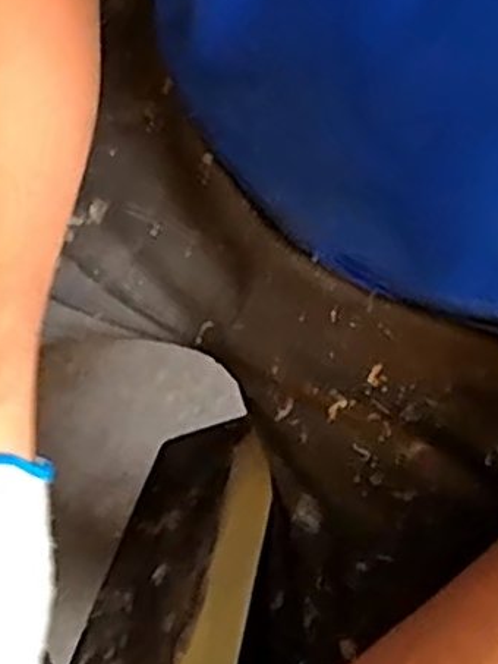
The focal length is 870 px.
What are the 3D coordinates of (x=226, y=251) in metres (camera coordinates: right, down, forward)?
(-0.011, -0.039, 0.431)

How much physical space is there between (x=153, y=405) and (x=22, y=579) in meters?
0.540

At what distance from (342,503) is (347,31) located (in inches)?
8.23

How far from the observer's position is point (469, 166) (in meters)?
0.287

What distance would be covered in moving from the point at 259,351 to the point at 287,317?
0.089ft

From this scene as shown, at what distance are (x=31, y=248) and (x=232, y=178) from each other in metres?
0.135

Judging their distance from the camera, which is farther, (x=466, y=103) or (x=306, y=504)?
(x=306, y=504)

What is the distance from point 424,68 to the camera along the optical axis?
270 millimetres

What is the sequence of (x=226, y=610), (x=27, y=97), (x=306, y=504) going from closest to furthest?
(x=27, y=97)
(x=226, y=610)
(x=306, y=504)

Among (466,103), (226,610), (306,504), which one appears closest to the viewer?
(466,103)

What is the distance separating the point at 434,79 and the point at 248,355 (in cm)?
20.9

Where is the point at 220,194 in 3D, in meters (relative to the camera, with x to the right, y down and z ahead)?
(-0.013, -0.065, 0.422)

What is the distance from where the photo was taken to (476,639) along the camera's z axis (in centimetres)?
30.0

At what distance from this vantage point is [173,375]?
0.830 meters

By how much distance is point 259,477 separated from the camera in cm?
43.8

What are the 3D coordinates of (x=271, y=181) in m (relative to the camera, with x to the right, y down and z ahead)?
(0.011, -0.068, 0.398)

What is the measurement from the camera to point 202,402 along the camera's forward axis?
82.1 cm

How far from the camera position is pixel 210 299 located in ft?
1.448

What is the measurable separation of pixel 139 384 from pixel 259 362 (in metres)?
0.394

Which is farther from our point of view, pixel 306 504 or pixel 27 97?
pixel 306 504

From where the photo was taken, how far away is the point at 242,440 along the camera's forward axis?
1.564 ft

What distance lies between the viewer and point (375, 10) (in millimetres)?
264

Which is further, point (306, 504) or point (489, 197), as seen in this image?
point (306, 504)
